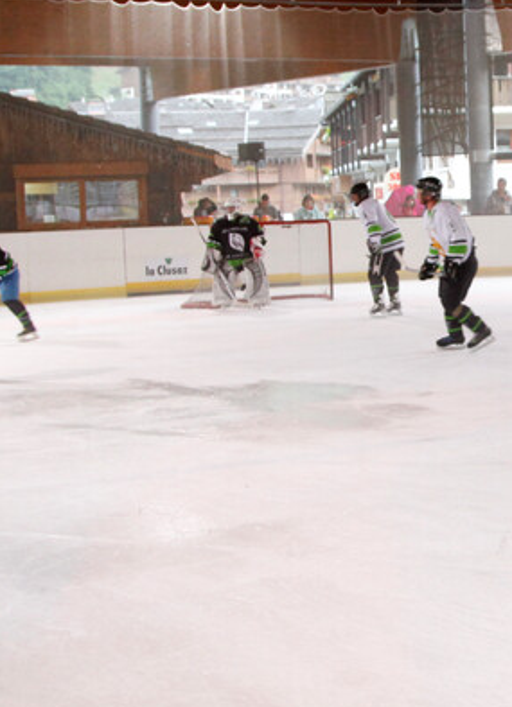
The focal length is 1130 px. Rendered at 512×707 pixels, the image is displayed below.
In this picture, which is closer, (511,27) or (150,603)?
(150,603)

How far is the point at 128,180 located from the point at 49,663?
11740mm

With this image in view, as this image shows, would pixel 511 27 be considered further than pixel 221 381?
Yes

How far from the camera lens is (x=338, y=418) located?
4.93 metres

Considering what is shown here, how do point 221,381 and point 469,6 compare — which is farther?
point 469,6

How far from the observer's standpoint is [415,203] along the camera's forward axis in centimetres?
1467

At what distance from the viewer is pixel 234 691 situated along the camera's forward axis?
2057mm

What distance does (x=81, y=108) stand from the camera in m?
13.3

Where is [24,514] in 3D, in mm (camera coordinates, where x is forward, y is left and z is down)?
(3428, 699, 484)

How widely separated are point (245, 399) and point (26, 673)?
346 centimetres

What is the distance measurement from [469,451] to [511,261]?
1096 centimetres

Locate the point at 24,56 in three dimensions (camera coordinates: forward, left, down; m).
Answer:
(13.02, 2.71, -3.48)

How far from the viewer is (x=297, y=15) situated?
46.2ft

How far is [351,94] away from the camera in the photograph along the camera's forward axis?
14.1 meters

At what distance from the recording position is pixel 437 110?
1432 centimetres

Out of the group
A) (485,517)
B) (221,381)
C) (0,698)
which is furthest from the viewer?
(221,381)

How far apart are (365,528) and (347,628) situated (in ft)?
2.62

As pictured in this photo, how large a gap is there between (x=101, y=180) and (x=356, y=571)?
11227mm

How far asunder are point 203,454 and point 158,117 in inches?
393

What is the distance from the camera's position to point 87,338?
347 inches

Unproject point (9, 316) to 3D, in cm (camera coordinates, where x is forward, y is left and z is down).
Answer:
(1131, 247, -37)

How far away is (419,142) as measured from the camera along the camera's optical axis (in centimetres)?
1432

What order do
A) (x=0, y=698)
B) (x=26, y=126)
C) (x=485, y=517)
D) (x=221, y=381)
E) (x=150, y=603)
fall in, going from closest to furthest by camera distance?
(x=0, y=698) < (x=150, y=603) < (x=485, y=517) < (x=221, y=381) < (x=26, y=126)
